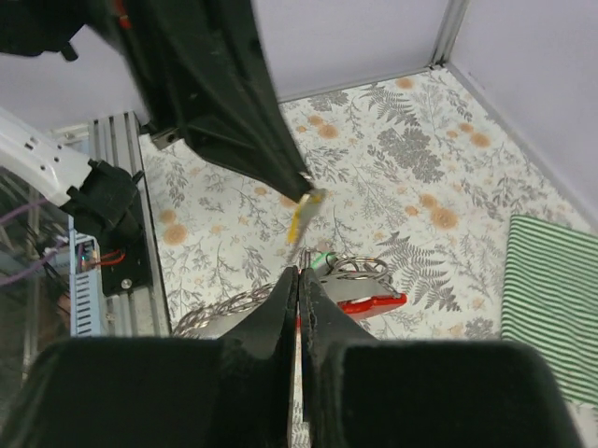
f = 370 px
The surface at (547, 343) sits 50.6 cm from the camera.
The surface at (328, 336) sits 8.1 cm from the camera.
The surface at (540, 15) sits 63.7 cm from the camera.
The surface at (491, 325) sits 52.7 cm from the camera.
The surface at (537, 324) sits 52.0 cm from the camera.
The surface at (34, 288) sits 107.1 cm from the camera.
